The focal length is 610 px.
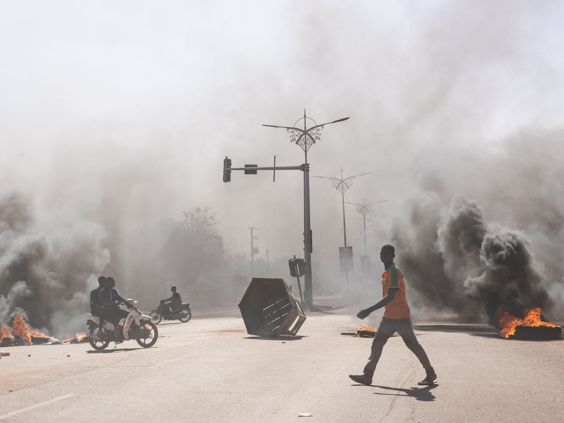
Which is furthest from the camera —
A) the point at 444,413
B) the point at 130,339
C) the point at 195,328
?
the point at 195,328

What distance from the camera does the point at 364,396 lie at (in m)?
6.90

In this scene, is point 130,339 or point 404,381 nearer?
point 404,381

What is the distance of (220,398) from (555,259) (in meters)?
26.4

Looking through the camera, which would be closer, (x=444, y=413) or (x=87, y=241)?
(x=444, y=413)

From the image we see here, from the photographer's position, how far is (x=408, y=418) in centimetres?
573

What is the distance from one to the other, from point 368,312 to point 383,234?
66.1 feet

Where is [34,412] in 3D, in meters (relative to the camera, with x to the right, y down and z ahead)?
(-2.52, 2.05, 6.14)

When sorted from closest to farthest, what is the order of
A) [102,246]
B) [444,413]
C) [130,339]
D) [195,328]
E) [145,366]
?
[444,413], [145,366], [130,339], [195,328], [102,246]

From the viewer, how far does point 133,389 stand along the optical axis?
752cm

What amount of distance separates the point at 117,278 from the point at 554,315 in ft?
95.3

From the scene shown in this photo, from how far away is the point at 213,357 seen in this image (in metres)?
11.2

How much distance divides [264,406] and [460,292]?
19.3 metres

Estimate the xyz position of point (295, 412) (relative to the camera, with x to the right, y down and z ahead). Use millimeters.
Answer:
(137, 2003, 6031)

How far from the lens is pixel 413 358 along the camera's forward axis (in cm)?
1082

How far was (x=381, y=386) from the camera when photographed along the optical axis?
25.1 ft

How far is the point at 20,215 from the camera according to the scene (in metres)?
27.5

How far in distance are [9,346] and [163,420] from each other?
13994 mm

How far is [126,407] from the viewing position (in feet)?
20.9

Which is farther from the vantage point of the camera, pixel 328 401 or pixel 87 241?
pixel 87 241

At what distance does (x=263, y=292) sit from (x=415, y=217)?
10.8m

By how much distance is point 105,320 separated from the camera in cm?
1402

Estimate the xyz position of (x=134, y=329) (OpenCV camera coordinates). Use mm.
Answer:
(-3394, 2707, 13902)
